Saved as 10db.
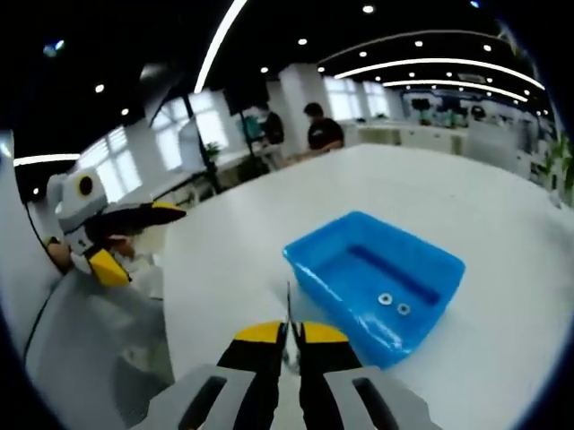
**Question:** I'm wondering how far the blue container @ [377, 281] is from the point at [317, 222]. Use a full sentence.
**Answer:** The distance from the point at [317, 222] to the blue container @ [377, 281] is 18.0 cm.

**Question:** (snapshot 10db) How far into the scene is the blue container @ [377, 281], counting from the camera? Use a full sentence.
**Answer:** The estimated depth of the blue container @ [377, 281] from the camera is 20.4 cm.

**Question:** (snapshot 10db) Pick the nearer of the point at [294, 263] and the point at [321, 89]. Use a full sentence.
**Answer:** Between the point at [294, 263] and the point at [321, 89], the one closer to the camera is the point at [294, 263].

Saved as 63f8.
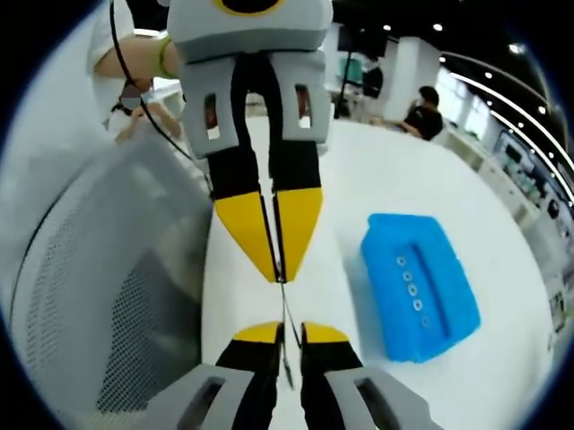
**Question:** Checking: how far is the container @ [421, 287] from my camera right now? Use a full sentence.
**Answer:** The estimated depth of the container @ [421, 287] from the camera is 19.9 cm.

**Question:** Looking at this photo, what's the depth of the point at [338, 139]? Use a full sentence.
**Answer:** Relative to the camera, the point at [338, 139] sits at a depth of 49.7 cm.

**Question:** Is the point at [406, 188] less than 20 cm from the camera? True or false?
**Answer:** False.

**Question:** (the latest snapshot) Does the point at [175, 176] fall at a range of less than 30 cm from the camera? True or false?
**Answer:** True.

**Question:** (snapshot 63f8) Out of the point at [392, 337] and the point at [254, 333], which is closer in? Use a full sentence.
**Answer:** Out of the point at [392, 337] and the point at [254, 333], closest to the camera is the point at [254, 333].

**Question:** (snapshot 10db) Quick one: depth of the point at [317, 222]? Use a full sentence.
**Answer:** The point at [317, 222] is at a depth of 35.9 cm.

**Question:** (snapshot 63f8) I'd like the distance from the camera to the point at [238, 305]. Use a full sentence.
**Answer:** From where the picture was taken, the point at [238, 305] is about 17.8 cm away.

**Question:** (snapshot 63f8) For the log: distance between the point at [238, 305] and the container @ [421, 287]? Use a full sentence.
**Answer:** The Euclidean distance from the point at [238, 305] to the container @ [421, 287] measures 22.9 cm.

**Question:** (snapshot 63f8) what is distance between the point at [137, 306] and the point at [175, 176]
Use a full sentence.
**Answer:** The point at [137, 306] and the point at [175, 176] sit about 16.1 cm from each other.

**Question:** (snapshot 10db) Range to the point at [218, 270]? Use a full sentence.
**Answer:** The distance from the camera to the point at [218, 270] comes out to 29.4 cm.

